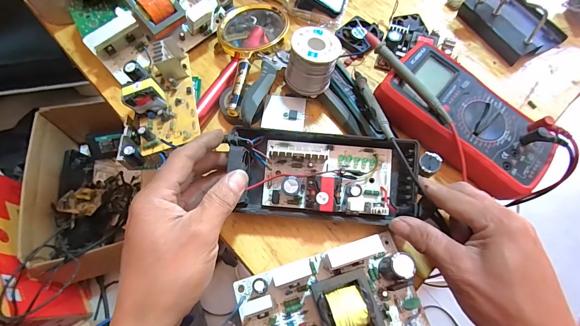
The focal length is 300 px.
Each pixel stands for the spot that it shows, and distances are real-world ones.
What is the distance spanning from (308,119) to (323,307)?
205 mm

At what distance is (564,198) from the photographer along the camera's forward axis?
88.6cm

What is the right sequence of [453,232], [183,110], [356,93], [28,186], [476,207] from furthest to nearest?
1. [28,186]
2. [356,93]
3. [183,110]
4. [453,232]
5. [476,207]

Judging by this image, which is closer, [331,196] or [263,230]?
[331,196]

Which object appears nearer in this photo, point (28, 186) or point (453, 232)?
point (453, 232)

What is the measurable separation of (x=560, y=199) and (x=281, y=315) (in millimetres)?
1015

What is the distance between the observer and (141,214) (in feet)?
0.70

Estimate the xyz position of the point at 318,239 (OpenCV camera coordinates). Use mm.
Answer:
(29, 76, 302)

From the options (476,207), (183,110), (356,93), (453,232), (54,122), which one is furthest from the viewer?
(54,122)

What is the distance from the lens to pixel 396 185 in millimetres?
310

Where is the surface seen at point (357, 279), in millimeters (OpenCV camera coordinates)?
(57, 98, 253)

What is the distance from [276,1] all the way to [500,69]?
31.3 cm

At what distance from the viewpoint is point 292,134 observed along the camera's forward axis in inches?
11.88

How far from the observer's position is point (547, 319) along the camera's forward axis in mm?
201

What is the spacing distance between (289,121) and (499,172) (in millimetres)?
216

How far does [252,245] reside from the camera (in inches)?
11.78

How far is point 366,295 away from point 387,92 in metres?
0.20

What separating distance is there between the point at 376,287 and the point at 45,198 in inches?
31.89

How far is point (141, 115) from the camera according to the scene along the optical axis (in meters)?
0.32

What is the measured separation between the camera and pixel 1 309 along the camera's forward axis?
518 millimetres

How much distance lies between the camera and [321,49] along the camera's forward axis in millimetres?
313

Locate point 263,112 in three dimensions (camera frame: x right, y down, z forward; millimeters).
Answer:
(-30, -58, 345)

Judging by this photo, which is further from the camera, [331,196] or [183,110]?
[183,110]
